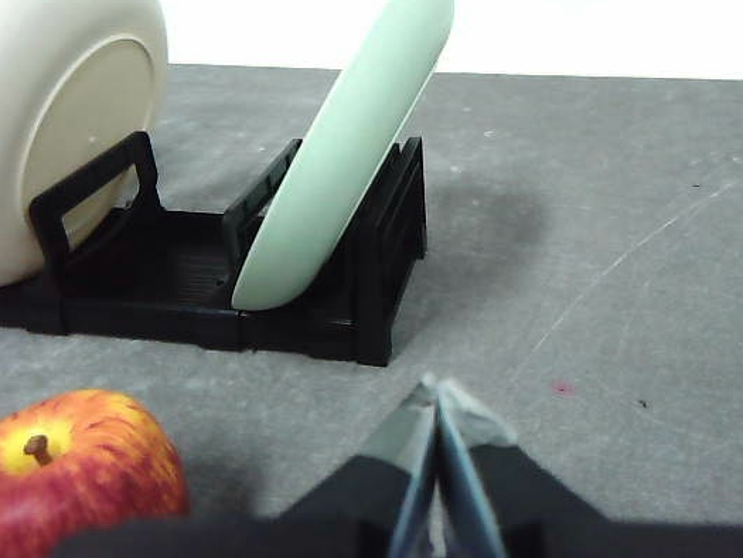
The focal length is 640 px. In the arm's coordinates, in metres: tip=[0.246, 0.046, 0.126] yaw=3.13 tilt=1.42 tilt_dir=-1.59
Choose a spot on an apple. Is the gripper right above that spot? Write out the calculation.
Apple: pixel (65, 493)
Spot straight below the gripper: below the picture
Gap right in the picture ≈ -0.105 m
Gap up in the picture ≈ 0.026 m
Picture right, in the arm's axes = (cos(yaw), sin(yaw)) = (cos(3.13), sin(3.13)) = (-1.000, 0.012)
Picture up, in the arm's axes = (-sin(yaw), cos(yaw)) = (-0.012, -1.000)
Move = gap right × picture right + gap up × picture up = -0.105 × (-1.000, 0.012) + 0.026 × (-0.012, -1.000) = (0.105, -0.027) m
Target = tip + move = (0.246, 0.046) + (0.105, -0.027) = (0.351, 0.019) m
Length of the move = √(0.105² + (-0.027)²) = 0.108 m
Lined up (within 0.02 m)? 0.108 ≥ 0.02, so no
